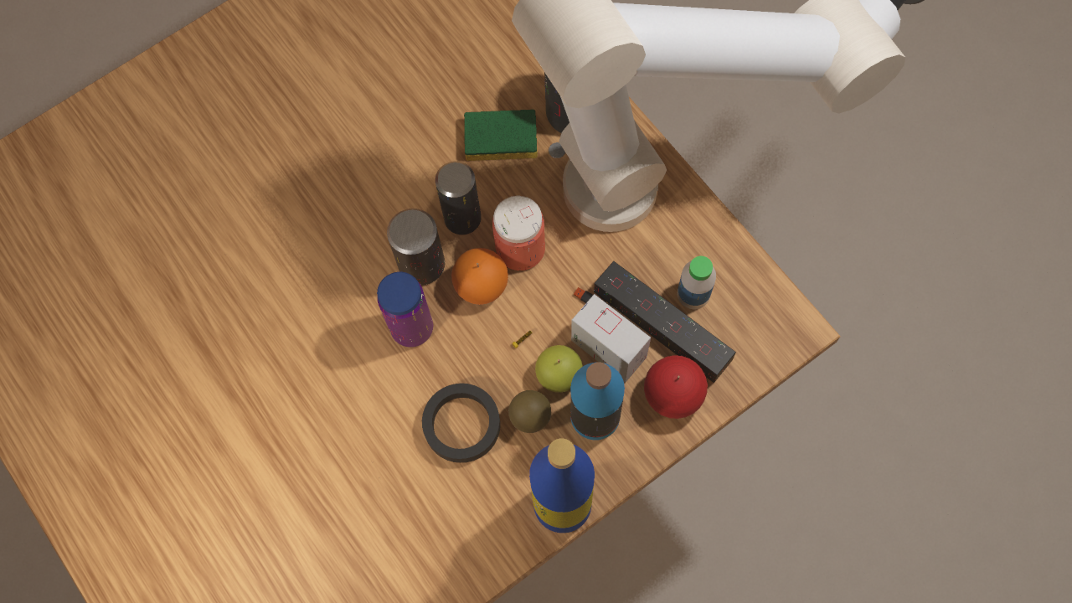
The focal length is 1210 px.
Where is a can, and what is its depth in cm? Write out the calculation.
Position in the image: (416, 244)
Endpoints: (393, 252), (440, 241)
Size in the image = √((440 - 393)² + (252 - 241)²) = 48 px
True size ≈ 6.3 cm
Depth = focal length · true size / size in the image = 1210 · 6.3 / 48 = 158.8 cm
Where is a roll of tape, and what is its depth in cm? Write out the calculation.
Position in the image: (450, 395)
Endpoints: (461, 383), (461, 462)
Size in the image = 462 - 383 = 79 px
True size ≈ 10.6 cm
Depth = focal length · true size / size in the image = 1210 · 10.6 / 79 = 162.4 cm
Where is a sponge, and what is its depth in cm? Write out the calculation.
Position in the image: (500, 135)
Endpoints: (465, 136), (536, 133)
Size in the image = √((536 - 465)² + (136 - 133)²) = 71 px
True size ≈ 10.3 cm
Depth = focal length · true size / size in the image = 1210 · 10.3 / 71 = 175.5 cm
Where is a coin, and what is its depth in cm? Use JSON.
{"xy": [556, 151], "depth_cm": 176.3}
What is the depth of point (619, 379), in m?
1.492
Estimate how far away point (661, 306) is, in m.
1.639
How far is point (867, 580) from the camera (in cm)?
243.0
